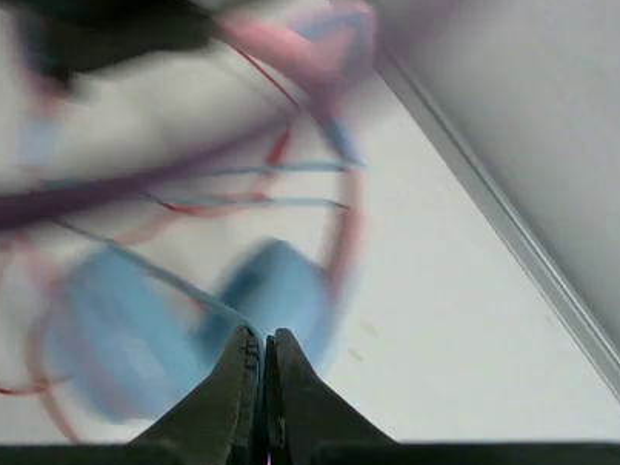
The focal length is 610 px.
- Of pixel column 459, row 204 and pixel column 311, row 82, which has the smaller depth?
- pixel column 311, row 82
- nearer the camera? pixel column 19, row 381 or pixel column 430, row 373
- pixel column 19, row 381
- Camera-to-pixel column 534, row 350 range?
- 22.6 inches
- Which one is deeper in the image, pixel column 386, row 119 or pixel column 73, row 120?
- pixel column 386, row 119
